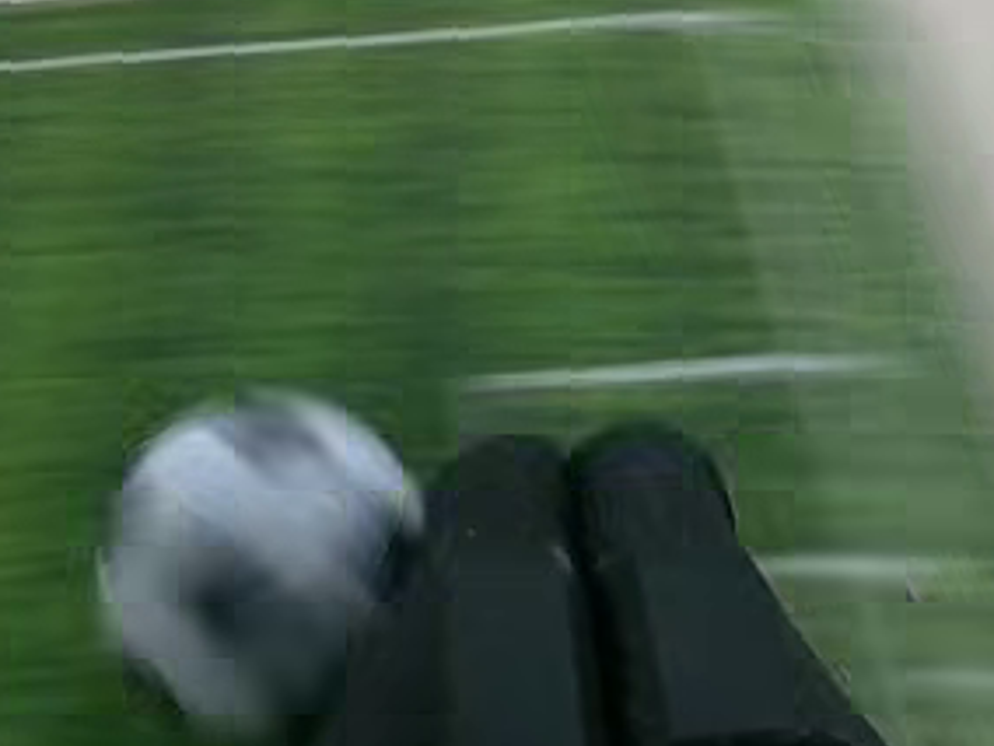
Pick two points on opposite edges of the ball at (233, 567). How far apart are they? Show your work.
True size ≈ 2.6 cm
Opposite edges: (162, 692), (328, 403)
Size in pixels = √((328 − 162)² + (692 − 403)²) = 333 px
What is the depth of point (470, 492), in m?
0.087
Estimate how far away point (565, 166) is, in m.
0.146
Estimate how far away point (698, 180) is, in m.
0.143
